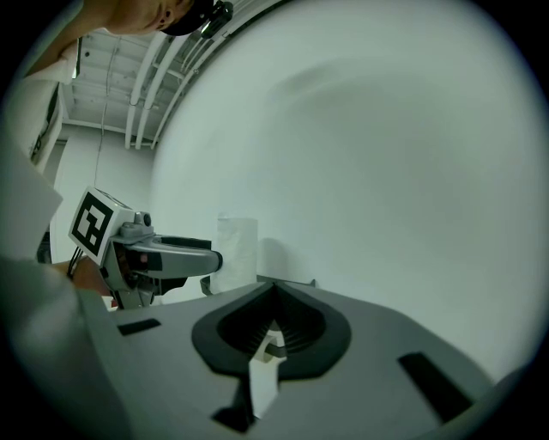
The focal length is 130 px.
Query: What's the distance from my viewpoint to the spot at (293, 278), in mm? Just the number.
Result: 192
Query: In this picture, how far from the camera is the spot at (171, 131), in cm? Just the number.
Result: 84.2
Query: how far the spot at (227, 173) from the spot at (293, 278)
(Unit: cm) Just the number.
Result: 27.5
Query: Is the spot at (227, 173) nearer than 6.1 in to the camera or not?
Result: no
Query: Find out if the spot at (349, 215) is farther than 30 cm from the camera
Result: no
